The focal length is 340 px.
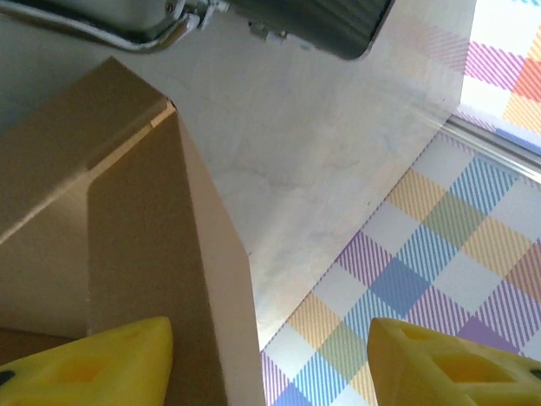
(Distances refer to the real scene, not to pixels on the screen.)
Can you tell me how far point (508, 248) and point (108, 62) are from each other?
0.737m

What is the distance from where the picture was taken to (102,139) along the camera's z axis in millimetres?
121

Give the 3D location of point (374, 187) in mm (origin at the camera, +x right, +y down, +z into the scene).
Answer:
(181, -26, 592)

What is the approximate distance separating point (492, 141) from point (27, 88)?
0.764m

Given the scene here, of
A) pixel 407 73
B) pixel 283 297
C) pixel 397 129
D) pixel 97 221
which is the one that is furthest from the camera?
pixel 283 297

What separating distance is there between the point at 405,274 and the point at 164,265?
688 mm

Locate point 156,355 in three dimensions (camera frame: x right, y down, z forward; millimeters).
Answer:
(-27, 36, 79)

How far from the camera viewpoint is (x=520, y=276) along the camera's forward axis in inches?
24.59

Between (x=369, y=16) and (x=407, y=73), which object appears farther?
(x=407, y=73)

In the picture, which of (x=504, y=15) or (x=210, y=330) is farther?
(x=504, y=15)

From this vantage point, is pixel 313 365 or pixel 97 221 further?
pixel 313 365

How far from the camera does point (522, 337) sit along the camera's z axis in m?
0.599

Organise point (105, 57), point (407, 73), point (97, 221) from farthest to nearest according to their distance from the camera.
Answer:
1. point (407, 73)
2. point (105, 57)
3. point (97, 221)

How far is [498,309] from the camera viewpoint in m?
0.624

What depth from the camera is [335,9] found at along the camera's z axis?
154 mm

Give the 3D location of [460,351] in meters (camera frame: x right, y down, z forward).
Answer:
(0.040, 0.031, 0.070)

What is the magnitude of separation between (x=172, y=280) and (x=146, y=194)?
3.3 cm

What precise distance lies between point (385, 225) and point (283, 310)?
0.293 metres

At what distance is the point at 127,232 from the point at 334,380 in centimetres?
71.5

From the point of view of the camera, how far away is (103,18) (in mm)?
148

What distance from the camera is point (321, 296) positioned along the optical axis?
755 mm

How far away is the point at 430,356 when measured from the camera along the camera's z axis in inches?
2.68

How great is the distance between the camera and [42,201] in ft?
0.374
